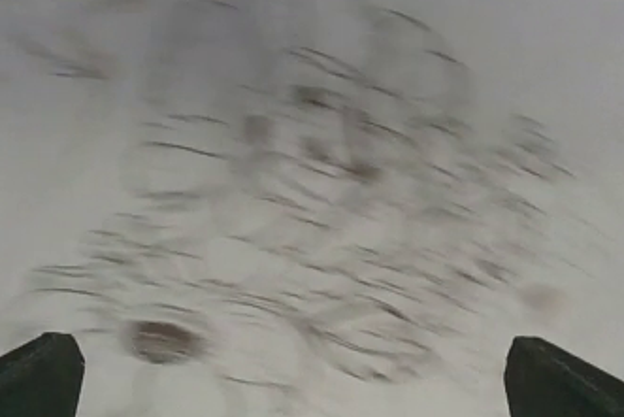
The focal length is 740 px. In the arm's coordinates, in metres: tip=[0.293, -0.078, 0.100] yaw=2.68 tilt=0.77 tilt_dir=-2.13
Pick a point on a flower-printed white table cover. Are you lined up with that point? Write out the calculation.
Flower-printed white table cover: at (295, 106)
Spot straight below the gripper: (253, 282)
Offset right in the picture ≈ 0.014 m
Offset up in the picture ≈ 0.057 m
Picture right, in the arm's axes = (cos(yaw), sin(yaw)) = (cos(2.68), sin(2.68)) = (-0.895, 0.445)
Picture up, in the arm's axes = (-sin(yaw), cos(yaw)) = (-0.445, -0.895)
Move = offset right · picture right + offset up · picture up = 0.014 · (-0.895, 0.445) + 0.057 · (-0.445, -0.895) = (-0.038, -0.045) m
Target = tip + move = (0.293, -0.078) + (-0.038, -0.045) = (0.255, -0.123) m
Distance to move = √((-0.038)² + (-0.045)²) = 0.059 m
Lined up (within 0.02 m)? 0.059 ≥ 0.02, so no
